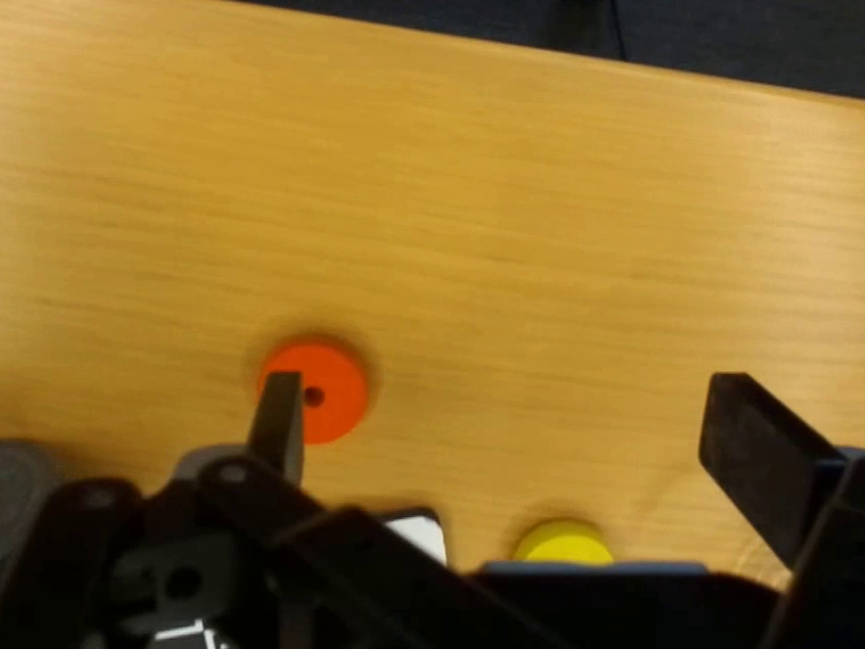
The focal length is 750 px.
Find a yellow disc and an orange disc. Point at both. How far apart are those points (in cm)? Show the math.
Yellow disc: at (563, 539), depth ≈ 26.3 cm
Orange disc: at (332, 373), depth ≈ 24.7 cm
Offset in the image plane ≈ 10.0 cm
Depth offset = 26.3 - 24.7 = 1.6 cm
Total distance = sqrt(offset in the image plane^2 + depth offset^2) = sqrt(10.0^2 + 1.6^2) = 10.1 cm
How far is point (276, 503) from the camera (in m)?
0.107
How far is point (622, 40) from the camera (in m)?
1.065
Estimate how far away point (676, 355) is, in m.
0.257
